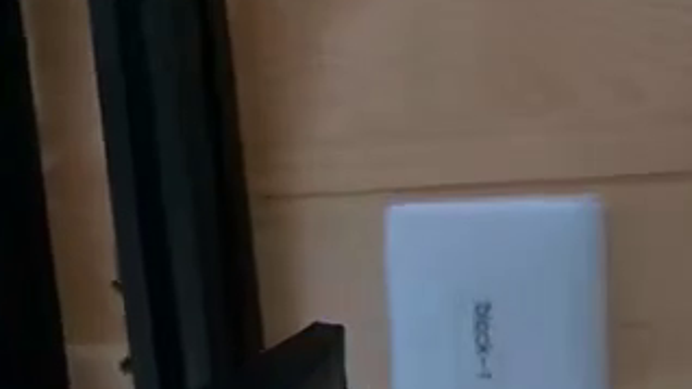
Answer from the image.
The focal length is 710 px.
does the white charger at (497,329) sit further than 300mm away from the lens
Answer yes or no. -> no
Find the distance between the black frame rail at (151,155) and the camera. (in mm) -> In camera coordinates, the black frame rail at (151,155) has a depth of 156mm.
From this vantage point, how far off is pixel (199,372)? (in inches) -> The distance from the camera to pixel (199,372) is 6.0in.
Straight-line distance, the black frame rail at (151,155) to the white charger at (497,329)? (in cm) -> distance from the black frame rail at (151,155) to the white charger at (497,329) is roughly 8.1cm
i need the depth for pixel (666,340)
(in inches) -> From where the picture was taken, pixel (666,340) is about 5.1in away.
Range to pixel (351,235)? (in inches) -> The depth of pixel (351,235) is 6.1in.
